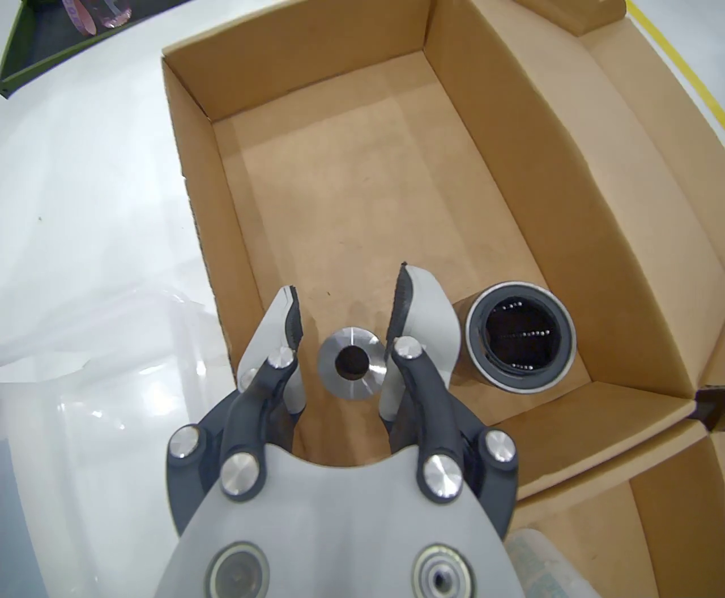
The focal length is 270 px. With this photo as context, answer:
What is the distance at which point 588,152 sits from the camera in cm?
13.9

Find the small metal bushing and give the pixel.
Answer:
(350, 361)

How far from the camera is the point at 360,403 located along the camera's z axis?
0.185 meters

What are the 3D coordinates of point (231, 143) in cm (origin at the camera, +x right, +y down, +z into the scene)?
(-10.3, -12.6, 23.0)

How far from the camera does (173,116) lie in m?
0.165

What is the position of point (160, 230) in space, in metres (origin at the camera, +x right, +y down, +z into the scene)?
(-0.161, -0.049, 0.225)

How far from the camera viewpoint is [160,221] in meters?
0.227

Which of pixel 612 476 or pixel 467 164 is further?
pixel 467 164

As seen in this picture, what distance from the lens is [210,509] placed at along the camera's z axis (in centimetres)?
5.2

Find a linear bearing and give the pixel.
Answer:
[519, 345]

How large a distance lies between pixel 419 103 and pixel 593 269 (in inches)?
7.27

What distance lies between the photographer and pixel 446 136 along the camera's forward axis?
217mm

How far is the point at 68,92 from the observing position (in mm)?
267

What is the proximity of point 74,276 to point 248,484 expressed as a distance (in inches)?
11.10

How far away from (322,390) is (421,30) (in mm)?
303

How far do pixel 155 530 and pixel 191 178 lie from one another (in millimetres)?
248

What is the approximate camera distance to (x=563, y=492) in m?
0.110

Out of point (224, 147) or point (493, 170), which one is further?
point (224, 147)

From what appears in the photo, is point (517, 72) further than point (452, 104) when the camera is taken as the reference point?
No
